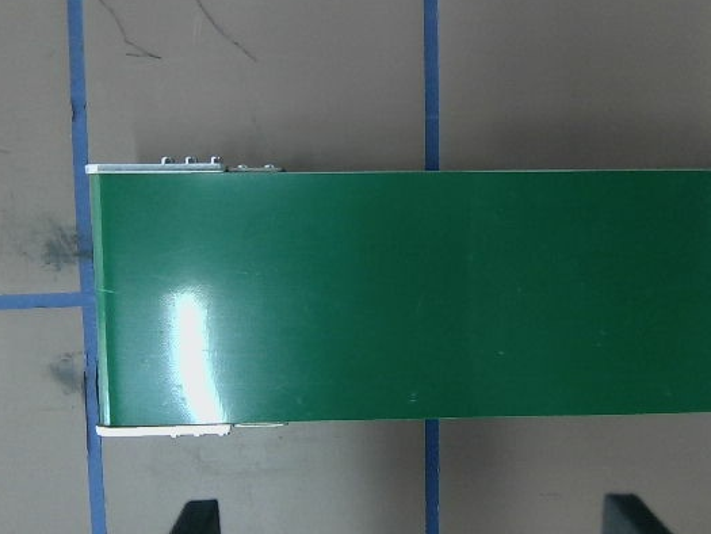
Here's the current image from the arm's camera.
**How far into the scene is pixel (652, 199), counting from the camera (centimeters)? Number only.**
38.7

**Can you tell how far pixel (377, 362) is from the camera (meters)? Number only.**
0.381

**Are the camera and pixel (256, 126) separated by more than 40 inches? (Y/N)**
N

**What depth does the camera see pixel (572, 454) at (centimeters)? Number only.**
45.7

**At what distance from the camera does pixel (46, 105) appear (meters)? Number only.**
0.431

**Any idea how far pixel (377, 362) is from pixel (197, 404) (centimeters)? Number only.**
11.1

